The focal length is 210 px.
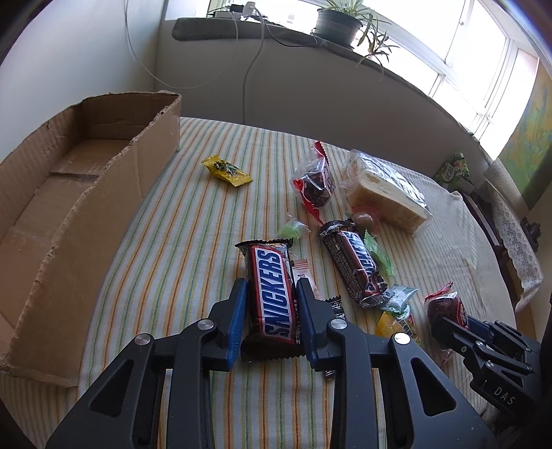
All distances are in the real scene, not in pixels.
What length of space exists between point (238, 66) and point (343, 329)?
638 mm

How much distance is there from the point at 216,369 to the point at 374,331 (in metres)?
0.121

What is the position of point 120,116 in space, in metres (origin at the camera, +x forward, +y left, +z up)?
(0.180, 0.182, 0.136)

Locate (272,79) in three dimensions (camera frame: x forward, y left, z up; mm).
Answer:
(493, -2, 425)

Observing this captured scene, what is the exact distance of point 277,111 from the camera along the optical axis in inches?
22.44

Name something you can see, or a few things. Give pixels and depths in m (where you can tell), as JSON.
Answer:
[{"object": "plant pot", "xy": [336, 24]}, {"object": "cardboard box", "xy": [69, 193]}, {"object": "yellow candy", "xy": [226, 170], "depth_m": 0.191}]

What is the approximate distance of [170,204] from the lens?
162 millimetres

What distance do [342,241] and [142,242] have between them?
15.2 centimetres

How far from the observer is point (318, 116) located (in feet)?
1.915

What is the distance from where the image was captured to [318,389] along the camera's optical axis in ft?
0.325

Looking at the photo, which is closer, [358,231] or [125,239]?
[125,239]

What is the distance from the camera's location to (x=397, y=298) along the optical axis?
0.466 ft

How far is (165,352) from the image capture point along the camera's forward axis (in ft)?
0.210

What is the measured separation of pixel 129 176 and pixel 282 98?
0.564 metres

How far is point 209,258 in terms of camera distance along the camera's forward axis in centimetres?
14.2

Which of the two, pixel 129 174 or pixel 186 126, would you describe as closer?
pixel 129 174

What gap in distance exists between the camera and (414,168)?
73.8 cm

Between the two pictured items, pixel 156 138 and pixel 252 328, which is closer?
pixel 252 328
